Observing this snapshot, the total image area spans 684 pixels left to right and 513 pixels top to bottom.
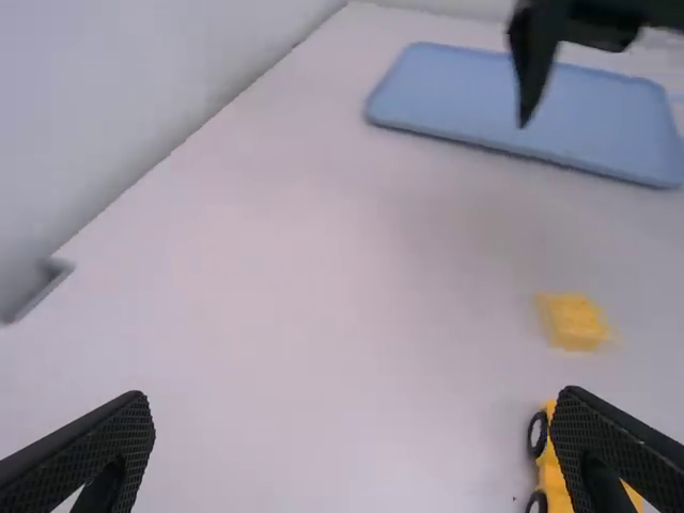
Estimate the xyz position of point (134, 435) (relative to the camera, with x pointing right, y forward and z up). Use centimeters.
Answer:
(-4.6, 8.7, -3.7)

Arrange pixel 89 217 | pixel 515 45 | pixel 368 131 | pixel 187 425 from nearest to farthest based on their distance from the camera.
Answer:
pixel 515 45 < pixel 187 425 < pixel 89 217 < pixel 368 131

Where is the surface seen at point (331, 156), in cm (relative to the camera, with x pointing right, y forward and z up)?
(-2.2, 47.7, 11.9)

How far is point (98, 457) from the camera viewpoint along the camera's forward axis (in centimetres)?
7.5

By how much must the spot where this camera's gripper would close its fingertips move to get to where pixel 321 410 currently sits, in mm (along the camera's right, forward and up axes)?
(-21, 183, -66)

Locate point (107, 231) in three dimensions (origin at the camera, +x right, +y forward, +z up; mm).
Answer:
(-228, 388, 27)

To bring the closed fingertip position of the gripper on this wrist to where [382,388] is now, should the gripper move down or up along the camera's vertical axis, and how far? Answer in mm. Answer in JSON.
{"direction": "down", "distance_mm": 54}

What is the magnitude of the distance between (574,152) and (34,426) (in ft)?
1.831

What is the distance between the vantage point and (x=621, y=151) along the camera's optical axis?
1.586 feet

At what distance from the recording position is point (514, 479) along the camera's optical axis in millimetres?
252

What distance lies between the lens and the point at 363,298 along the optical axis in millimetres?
341

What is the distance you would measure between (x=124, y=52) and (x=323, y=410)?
39.0 centimetres

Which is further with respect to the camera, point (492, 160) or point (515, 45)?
point (492, 160)

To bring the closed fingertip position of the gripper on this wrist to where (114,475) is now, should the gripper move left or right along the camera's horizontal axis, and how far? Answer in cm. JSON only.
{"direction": "left", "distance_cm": 4.7}

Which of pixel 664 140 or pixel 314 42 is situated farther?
pixel 314 42

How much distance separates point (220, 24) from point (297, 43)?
0.216 meters

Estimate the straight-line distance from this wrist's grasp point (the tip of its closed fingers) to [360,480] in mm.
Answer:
184

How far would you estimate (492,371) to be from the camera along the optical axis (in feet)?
0.987

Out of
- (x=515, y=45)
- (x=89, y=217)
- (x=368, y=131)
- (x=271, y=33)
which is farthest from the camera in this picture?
(x=271, y=33)

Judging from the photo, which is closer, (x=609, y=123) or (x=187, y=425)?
(x=187, y=425)

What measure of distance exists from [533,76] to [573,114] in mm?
392

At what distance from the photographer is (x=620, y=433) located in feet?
0.235

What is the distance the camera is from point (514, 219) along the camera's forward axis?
0.413m

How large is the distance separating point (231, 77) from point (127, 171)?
0.702ft

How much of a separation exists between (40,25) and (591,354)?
0.503m

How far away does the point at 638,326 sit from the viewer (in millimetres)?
330

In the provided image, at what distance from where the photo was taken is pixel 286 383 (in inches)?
11.45
